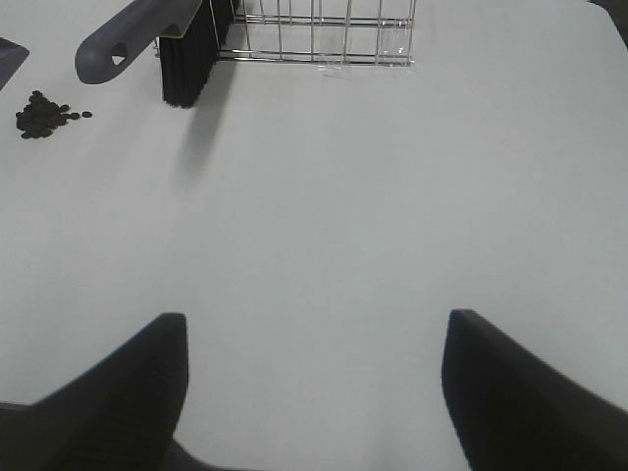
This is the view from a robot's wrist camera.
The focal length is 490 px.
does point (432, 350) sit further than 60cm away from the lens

No.

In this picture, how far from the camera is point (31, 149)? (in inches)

19.2in.

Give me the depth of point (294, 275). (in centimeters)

39.3cm.

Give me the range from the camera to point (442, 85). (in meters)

0.539m.

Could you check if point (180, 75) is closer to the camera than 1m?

Yes.

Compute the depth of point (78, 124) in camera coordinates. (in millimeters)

510mm.

